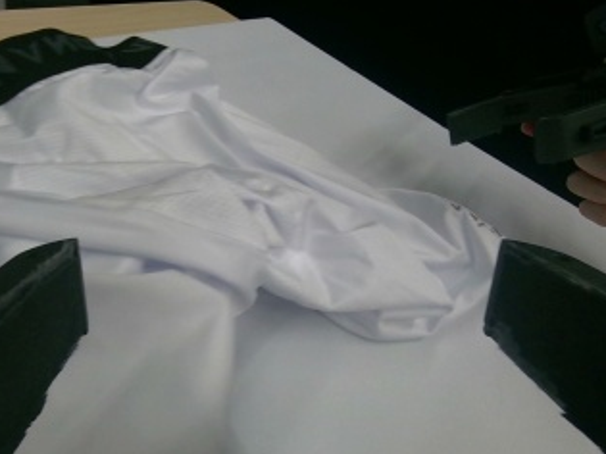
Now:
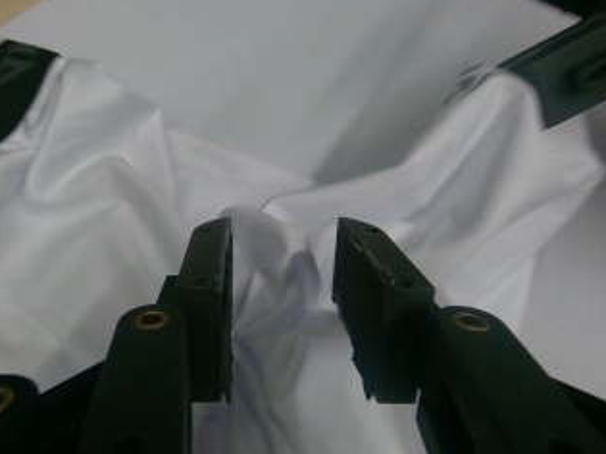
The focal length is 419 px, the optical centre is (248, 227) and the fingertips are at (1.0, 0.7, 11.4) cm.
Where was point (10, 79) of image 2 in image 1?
[137, 51]
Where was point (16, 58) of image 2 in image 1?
[141, 44]
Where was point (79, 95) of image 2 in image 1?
[185, 59]
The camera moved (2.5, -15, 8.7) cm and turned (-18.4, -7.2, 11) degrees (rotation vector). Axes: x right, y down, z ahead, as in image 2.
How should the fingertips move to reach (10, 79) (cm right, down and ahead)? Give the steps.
In image 1: (137, 51)
Lens distortion: small
Without the rotation = (137, 51) rotated by (18.4, 7.2, -11) degrees = (124, -102)
Parallax in y = -102 - 79 = -181 px
Pixels from centre = -102 - 227 = -329 px
Depth = (focal length * move down - pixels from centre * move ahead) / parallax = (419 * (-15) - (-329) * 8.7) / (-181) = (-6285 - (-2862.3)) / (-181) = -3422.7 / (-181) = 18.9 cm
Right of the camera = (x - centre x) * depth / focal length = (10 - 248) * 18.9 / 419 = -10.7 cm
Down from the camera = (y - centre y) * depth / focal length = (79 - 227) * 18.9 / 419 = -6.7 cm
From the fingertips = (right, down, depth) - fingertips = (-10.7, -6.7, 18.9) - (1.0, 0.7, 11.4) = (-11.7, -7.4, 7.5) cm
Between the fingers? no
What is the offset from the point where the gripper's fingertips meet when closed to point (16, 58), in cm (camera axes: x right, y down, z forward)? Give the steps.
In image 1: (141, 44)
Lens distortion: small
Without the rotation = (141, 44) rotated by (18.4, 7.2, -11) degrees = (126, -113)
Parallax in y = -113 - 58 = -171 px
Pixels from centre = -113 - 227 = -340 px
Depth = (focal length * move down - pixels from centre * move ahead) / parallax = (419 * (-15) - (-340) * 8.7) / (-171) = (-6285 - (-2958)) / (-171) = -3327 / (-171) = 19.5 cm
Right of the camera: about -11.0 cm
Down from the camera: about -7.9 cm
From the fingertips = (right, down, depth) - fingertips = (-11.0, -7.9, 19.5) - (1.0, 0.7, 11.4) = (-12.0, -8.6, 8.1) cm
Between the fingers? no
